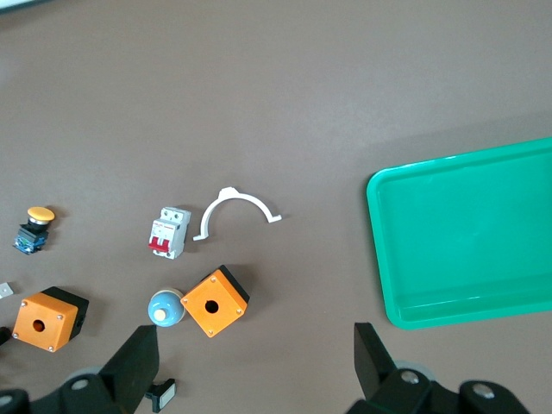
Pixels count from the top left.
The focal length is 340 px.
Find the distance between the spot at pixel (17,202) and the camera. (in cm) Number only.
59.7

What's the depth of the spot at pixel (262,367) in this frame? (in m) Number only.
0.594

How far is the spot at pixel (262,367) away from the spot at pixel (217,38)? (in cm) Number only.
56.6

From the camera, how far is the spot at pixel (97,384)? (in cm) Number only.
10.4

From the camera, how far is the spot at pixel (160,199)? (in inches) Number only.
22.6

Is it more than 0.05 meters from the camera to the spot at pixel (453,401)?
yes

